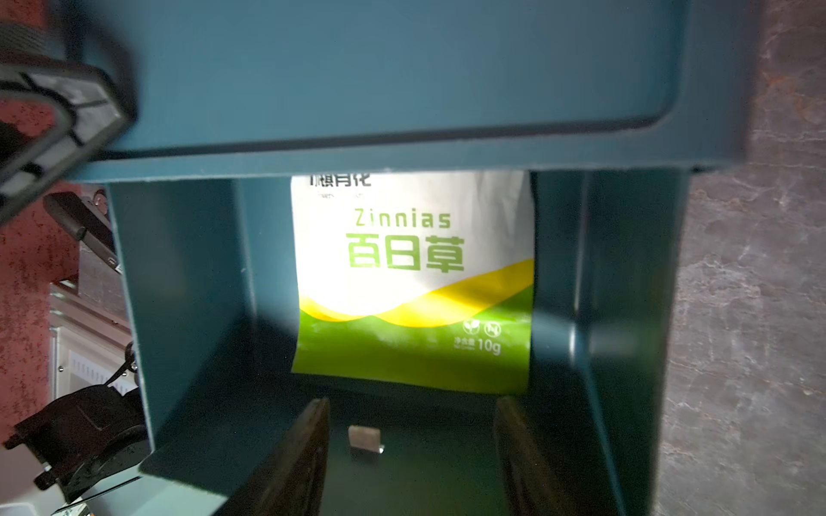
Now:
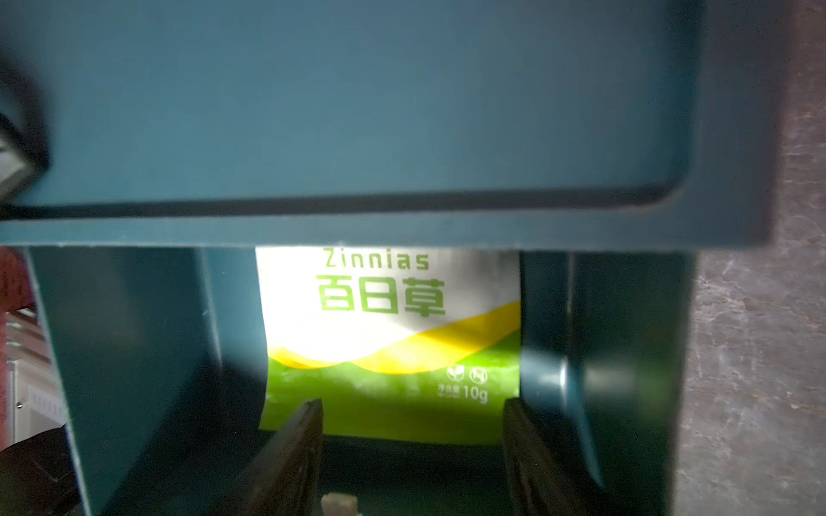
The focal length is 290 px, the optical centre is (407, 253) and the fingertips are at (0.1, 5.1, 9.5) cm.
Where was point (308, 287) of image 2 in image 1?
[339, 244]
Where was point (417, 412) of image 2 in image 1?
[435, 362]
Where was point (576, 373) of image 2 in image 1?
[583, 331]
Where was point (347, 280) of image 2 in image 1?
[374, 238]
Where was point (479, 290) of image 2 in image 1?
[496, 247]
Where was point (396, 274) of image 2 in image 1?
[420, 232]
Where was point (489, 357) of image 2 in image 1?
[503, 312]
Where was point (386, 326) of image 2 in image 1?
[408, 281]
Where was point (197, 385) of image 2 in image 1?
[234, 337]
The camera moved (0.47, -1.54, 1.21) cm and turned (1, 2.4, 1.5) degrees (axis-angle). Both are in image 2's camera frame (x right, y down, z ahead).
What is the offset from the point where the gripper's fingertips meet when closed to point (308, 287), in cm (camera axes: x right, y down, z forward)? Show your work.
In image 1: (339, 244)
Lens distortion: small, but non-square pixels can throw off triangulation
Depth ≈ 13.1 cm
Right of the camera = (x − centre x) × depth / focal length = (308 − 407) × 13.1 / 290 = -4.5 cm
Down from the camera = (y − centre y) × depth / focal length = (287 − 253) × 13.1 / 290 = 1.5 cm
Offset = (right, down, depth) − fingertips = (-4.5, 1.5, 13.1) − (0.1, 5.1, 9.5) = (-4.6, -3.6, 3.6) cm
If I closed now, would that point be between the fingertips? no
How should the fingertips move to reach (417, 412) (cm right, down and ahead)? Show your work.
In image 1: (435, 362)
Lens distortion: small
Corrected for the turn = (435, 362) rotated by (-1, -2.4, -1.5) degrees = (426, 367)
Disparity in y = 367 − 412 = -45 px
Pixels from centre = 367 − 253 = 114 px
Depth = (focal length × move down − pixels from centre × move ahead) / disparity = (290 × (-1.54) − 114 × 1.21) / (-45) = (-446.6 − 137.94) / (-45) = -584.54 / (-45) = 13.0 cm
Right of the camera ≈ 0.4 cm
Down from the camera ≈ 6.7 cm
Offset = (right, down, depth) − fingertips = (0.4, 6.7, 13.0) − (0.1, 5.1, 9.5) = (0.3, 1.6, 3.5) cm
If I closed now, would that point be between the fingertips? no
